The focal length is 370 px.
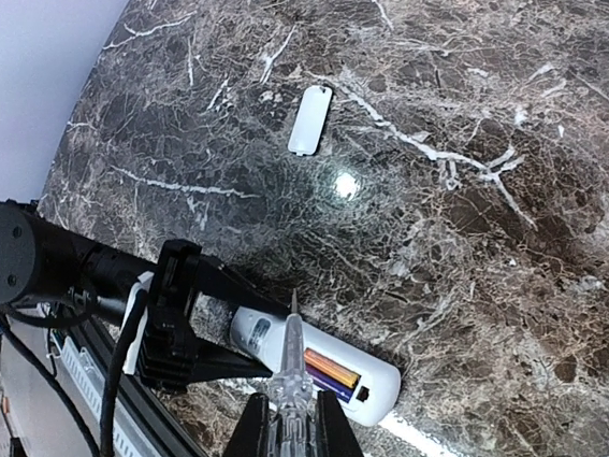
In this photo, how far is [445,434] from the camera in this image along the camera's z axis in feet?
0.686

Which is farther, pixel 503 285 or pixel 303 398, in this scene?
pixel 503 285

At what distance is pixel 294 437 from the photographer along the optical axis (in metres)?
0.071

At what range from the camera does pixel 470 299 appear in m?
0.219

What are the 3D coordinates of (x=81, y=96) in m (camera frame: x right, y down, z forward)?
(-0.428, -0.253, 0.586)

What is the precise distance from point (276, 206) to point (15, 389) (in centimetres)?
76.9

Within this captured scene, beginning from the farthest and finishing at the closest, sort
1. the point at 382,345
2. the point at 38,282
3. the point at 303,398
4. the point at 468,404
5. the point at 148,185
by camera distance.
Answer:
the point at 148,185, the point at 382,345, the point at 468,404, the point at 38,282, the point at 303,398

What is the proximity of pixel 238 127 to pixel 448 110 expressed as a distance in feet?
0.645

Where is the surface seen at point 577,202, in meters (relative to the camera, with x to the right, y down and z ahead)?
(0.175, -0.015, 0.191)

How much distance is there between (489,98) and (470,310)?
0.147 metres

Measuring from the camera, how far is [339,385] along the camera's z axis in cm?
23.2

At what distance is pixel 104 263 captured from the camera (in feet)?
0.773

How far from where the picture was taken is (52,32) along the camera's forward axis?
1.703 ft

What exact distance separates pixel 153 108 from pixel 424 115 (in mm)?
344

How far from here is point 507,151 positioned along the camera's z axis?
0.220m

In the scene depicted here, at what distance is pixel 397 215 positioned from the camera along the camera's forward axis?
25.4 cm

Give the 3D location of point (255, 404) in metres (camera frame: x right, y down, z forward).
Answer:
(-0.012, 0.042, 0.081)

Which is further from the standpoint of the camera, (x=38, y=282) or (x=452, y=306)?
(x=452, y=306)

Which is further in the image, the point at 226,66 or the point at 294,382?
the point at 226,66

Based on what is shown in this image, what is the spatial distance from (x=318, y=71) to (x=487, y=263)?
213 millimetres

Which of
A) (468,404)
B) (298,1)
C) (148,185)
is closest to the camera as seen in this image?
(468,404)

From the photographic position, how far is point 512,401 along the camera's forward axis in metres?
0.192

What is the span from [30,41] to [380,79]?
2.160ft
